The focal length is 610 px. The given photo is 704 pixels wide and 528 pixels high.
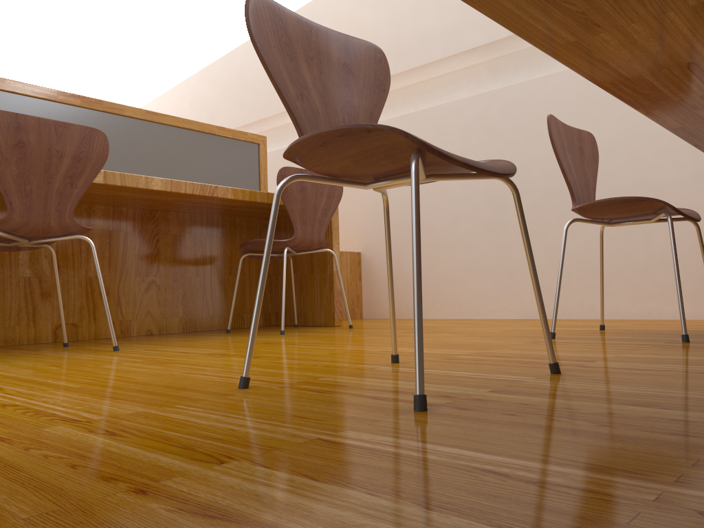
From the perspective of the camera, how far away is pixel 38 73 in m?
7.64

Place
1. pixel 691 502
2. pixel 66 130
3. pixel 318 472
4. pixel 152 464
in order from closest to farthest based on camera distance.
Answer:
1. pixel 691 502
2. pixel 318 472
3. pixel 152 464
4. pixel 66 130

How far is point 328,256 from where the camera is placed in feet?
9.68

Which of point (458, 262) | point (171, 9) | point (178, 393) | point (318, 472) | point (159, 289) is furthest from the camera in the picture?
point (171, 9)

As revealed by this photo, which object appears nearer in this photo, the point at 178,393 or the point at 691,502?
the point at 691,502

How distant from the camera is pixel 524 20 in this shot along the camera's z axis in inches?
36.6

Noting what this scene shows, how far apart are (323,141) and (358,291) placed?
2882 mm

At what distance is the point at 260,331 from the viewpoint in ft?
9.02

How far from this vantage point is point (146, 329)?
268cm

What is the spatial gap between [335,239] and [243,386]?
1966mm

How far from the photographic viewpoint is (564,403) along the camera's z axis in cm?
79

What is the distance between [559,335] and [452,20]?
2.17 metres

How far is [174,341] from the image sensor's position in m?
2.24

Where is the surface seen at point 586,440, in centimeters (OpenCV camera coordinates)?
(23, 17, 60)

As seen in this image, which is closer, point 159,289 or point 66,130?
point 66,130

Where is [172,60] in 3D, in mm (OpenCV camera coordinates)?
(-1633, -1852, 5558)

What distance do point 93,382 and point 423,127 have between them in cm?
273

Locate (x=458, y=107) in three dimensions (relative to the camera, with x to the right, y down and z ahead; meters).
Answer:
(0.59, -0.86, 3.36)

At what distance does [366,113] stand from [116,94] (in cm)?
577

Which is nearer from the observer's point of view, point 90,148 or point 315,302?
point 90,148

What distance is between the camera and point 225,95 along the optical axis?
4807 mm

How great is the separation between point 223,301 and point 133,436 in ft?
7.68

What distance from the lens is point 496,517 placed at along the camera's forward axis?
1.32 feet
